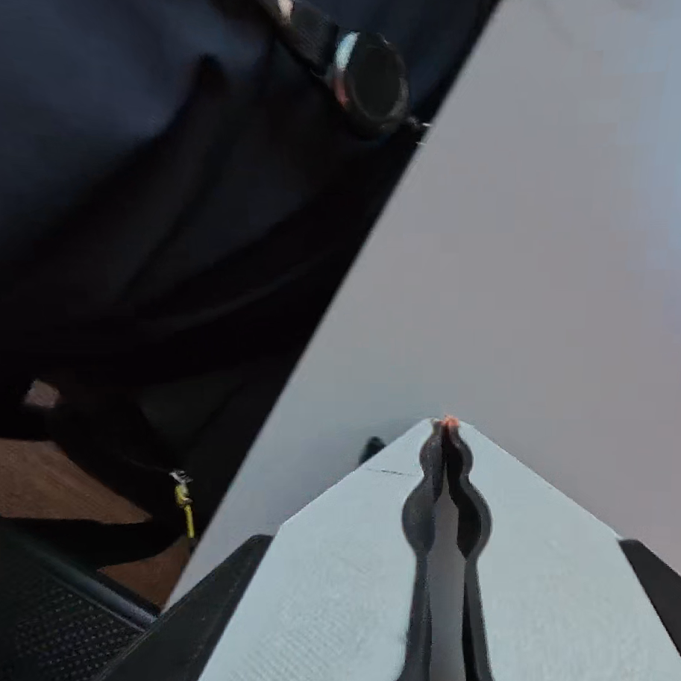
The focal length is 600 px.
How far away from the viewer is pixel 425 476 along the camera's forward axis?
10.7cm

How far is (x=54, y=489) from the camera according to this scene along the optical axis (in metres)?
1.017

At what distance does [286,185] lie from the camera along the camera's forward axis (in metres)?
0.249

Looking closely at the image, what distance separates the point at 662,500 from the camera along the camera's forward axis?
0.127 m

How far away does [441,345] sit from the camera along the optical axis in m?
0.159

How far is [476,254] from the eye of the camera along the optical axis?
0.164m

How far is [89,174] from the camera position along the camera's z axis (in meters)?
0.207
